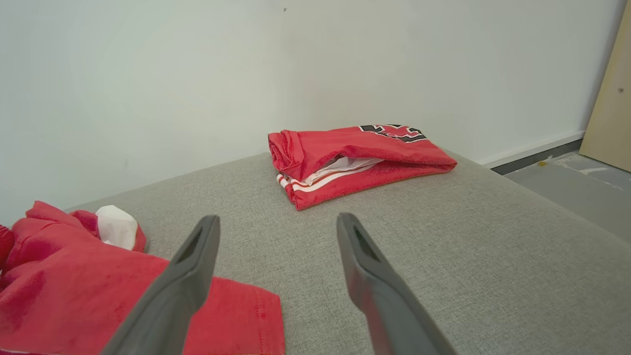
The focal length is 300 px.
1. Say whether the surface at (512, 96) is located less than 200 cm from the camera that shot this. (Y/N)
Y
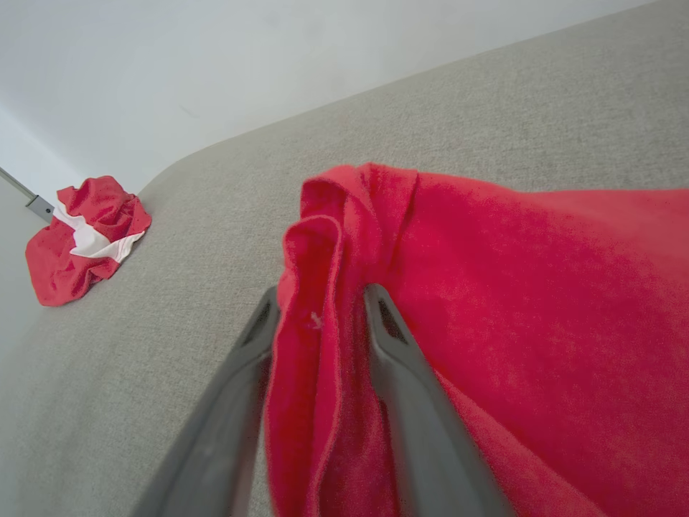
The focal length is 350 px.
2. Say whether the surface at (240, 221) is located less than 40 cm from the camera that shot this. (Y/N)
Y
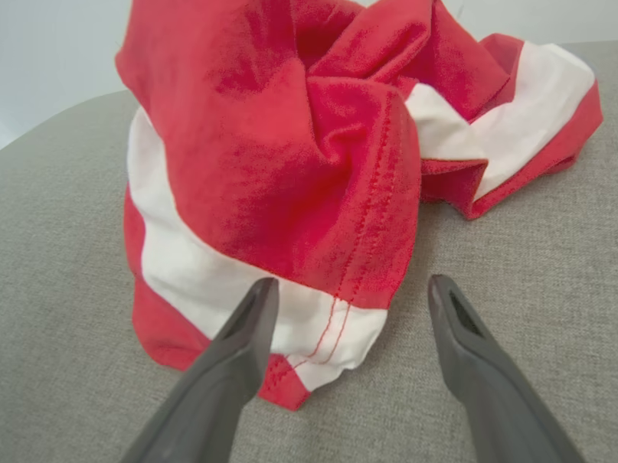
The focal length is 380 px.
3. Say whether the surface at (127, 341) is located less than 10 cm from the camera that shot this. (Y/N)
N
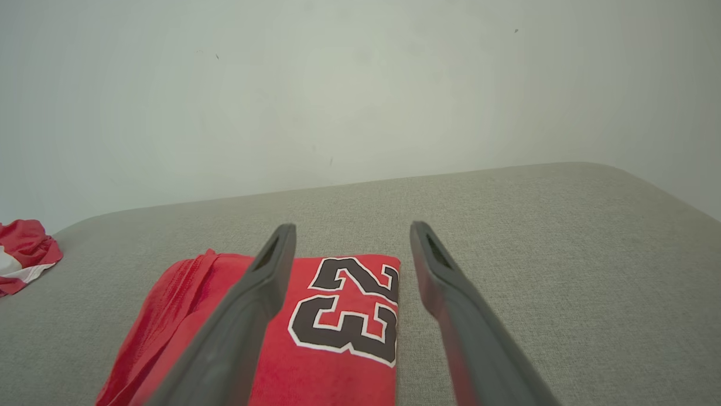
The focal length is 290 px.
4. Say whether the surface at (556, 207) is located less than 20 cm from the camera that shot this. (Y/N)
N
